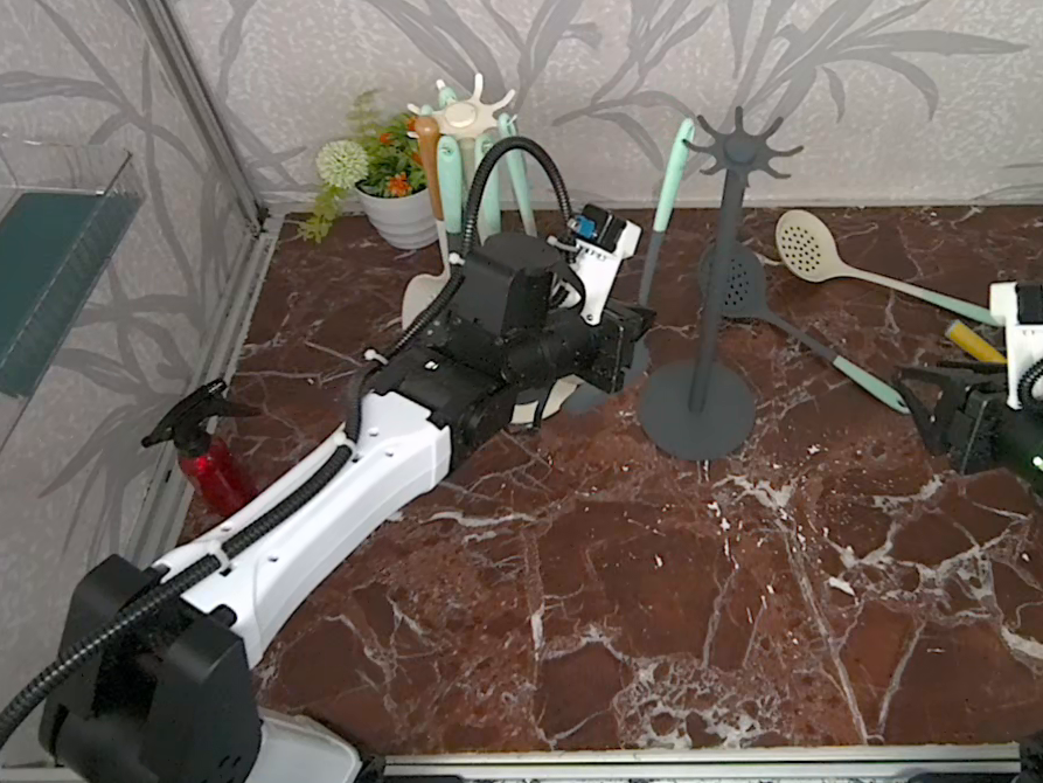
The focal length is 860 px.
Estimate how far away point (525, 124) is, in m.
1.168
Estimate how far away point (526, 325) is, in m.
0.633
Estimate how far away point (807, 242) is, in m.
1.168
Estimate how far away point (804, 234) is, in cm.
116.9
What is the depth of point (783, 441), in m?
0.999
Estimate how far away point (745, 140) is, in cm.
73.0
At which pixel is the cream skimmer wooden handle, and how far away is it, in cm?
(429, 127), 72.6 cm
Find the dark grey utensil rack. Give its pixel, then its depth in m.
(692, 411), 1.014 m
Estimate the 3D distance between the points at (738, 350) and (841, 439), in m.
0.167
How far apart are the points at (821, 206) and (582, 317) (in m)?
0.641
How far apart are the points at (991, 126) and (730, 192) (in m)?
0.604
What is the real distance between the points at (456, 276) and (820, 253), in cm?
67.3
